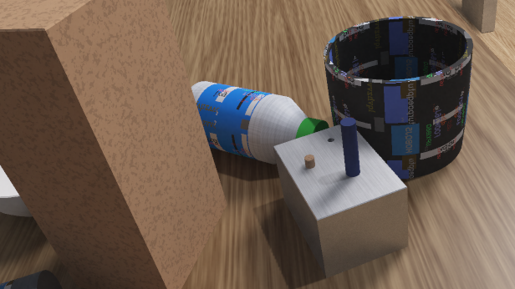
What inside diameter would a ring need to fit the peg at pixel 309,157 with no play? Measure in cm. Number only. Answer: 0.6
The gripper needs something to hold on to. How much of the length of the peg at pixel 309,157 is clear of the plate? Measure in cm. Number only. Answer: 0.7
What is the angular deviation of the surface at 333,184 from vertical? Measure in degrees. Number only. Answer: 90
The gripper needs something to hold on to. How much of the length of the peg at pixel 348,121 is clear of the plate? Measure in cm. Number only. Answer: 3.8
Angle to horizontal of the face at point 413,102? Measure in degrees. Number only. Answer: 90
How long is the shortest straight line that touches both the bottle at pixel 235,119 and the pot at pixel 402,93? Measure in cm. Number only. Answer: 0.5
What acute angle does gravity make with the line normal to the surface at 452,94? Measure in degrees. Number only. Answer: 89
